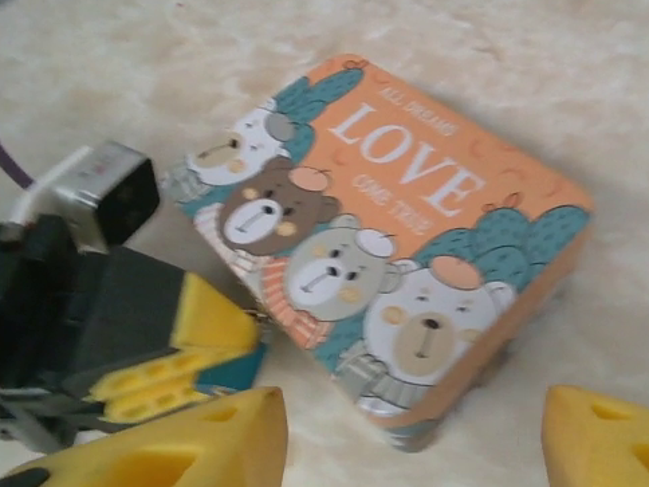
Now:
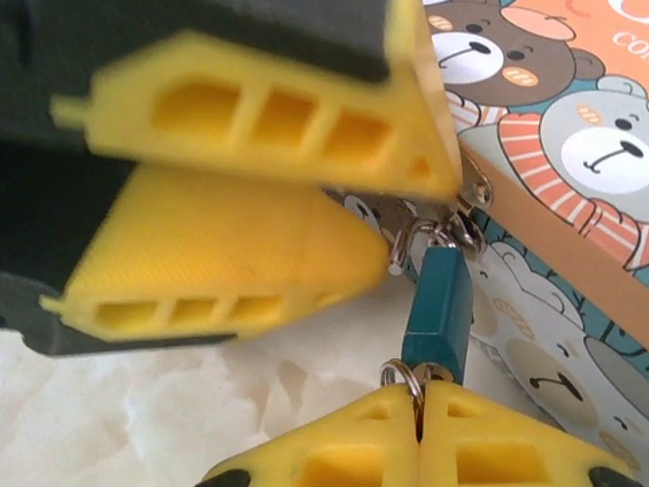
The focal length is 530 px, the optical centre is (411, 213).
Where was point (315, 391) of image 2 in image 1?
hidden
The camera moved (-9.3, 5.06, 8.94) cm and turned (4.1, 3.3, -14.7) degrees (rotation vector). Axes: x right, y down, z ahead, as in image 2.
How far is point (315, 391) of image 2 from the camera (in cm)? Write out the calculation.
Match in image 1: hidden, so can't triangulate
Depth ≈ 15.1 cm
